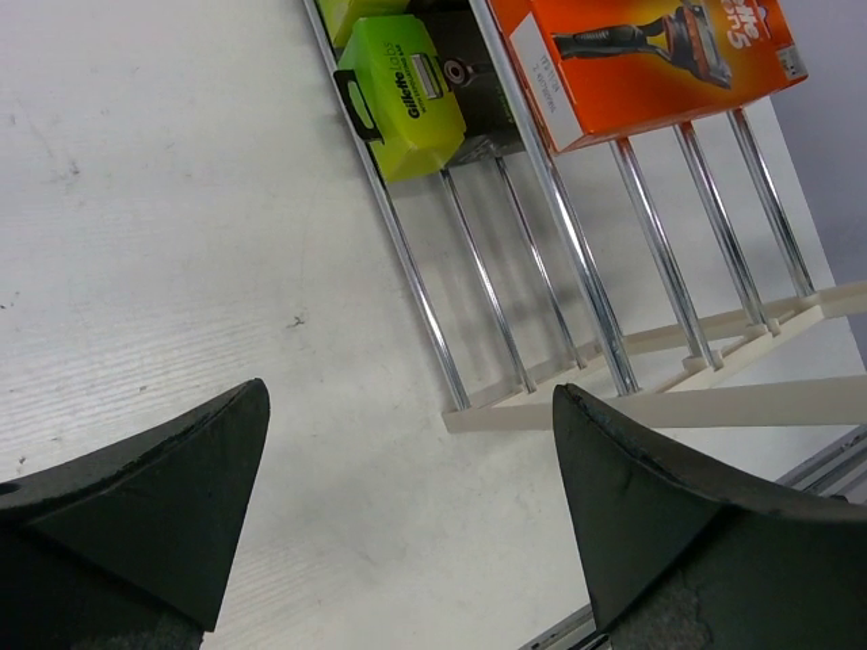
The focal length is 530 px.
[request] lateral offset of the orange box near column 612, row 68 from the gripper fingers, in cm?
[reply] right: 8.7 centimeters
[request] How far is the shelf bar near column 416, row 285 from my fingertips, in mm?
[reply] 262 millimeters
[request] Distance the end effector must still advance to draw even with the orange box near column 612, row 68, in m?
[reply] 0.170 meters
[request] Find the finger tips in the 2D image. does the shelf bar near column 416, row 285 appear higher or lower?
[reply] higher
